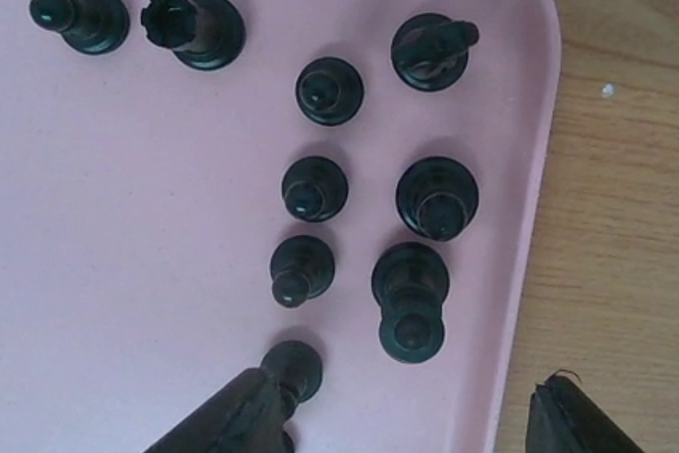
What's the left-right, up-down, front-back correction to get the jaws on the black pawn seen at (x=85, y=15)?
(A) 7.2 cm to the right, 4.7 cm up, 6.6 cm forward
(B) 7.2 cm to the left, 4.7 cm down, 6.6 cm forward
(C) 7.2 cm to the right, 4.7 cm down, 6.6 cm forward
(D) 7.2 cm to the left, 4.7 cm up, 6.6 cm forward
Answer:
D
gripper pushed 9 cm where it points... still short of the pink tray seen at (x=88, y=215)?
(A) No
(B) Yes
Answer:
A
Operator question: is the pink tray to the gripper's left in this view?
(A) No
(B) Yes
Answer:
B
